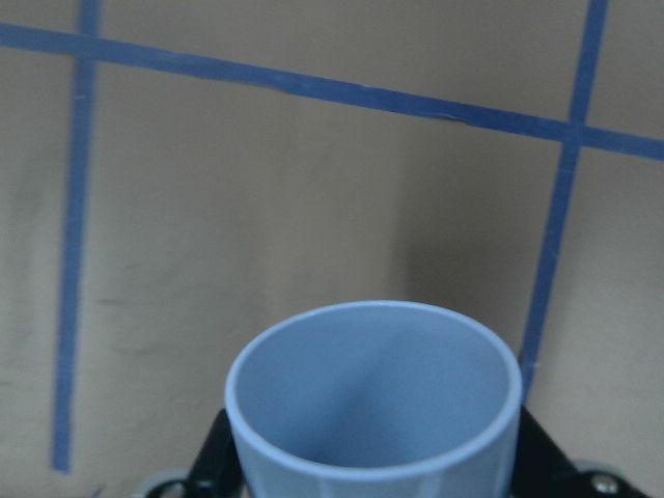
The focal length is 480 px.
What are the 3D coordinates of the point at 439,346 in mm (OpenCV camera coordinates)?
(34, 31, 155)

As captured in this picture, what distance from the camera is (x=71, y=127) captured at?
225mm

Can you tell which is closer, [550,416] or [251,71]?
[251,71]

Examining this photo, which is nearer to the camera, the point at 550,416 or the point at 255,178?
the point at 255,178

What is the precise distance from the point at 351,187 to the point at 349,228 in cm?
2.1

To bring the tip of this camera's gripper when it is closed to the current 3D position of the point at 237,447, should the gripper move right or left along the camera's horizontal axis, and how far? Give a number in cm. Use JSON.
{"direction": "left", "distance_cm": 3.9}

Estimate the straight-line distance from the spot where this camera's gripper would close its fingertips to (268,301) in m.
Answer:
0.100

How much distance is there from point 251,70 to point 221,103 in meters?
0.021

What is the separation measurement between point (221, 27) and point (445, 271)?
160mm

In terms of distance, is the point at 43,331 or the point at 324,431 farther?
the point at 43,331

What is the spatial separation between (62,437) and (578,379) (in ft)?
0.902

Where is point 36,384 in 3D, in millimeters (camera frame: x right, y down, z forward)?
(-150, 68, 243)

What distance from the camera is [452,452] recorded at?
10.6cm

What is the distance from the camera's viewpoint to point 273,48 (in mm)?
226

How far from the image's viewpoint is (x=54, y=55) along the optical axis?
220mm

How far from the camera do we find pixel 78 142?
0.227 metres

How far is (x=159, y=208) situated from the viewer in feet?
0.766

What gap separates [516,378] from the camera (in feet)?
0.509

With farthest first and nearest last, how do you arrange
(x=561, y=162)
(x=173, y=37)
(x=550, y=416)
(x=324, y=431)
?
1. (x=550, y=416)
2. (x=561, y=162)
3. (x=173, y=37)
4. (x=324, y=431)

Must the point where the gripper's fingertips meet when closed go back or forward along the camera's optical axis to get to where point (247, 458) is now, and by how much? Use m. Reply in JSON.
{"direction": "back", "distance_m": 0.039}

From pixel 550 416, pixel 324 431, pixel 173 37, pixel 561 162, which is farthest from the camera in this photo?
pixel 550 416

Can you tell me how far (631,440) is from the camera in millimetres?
271

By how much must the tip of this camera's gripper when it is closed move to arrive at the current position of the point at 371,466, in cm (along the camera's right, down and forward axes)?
(0.1, 1.6, 0.4)

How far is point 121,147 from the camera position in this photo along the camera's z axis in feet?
0.749

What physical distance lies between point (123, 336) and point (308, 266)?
0.099 meters

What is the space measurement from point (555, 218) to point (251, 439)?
0.646 feet

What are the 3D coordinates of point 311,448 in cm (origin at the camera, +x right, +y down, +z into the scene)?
(-0.7, 6.5, 15.6)
